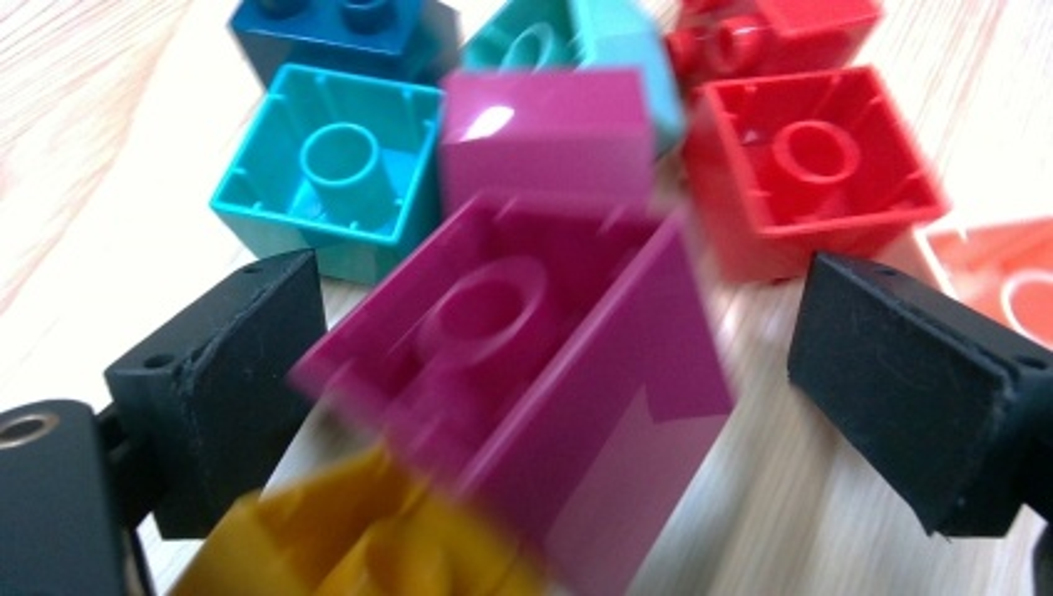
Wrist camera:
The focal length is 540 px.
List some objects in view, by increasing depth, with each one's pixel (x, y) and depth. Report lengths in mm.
magenta toy block: [582, 132]; 73 mm
red toy block: [781, 170]; 93 mm
blue toy block: [411, 40]; 94 mm
blue toy block: [338, 165]; 96 mm

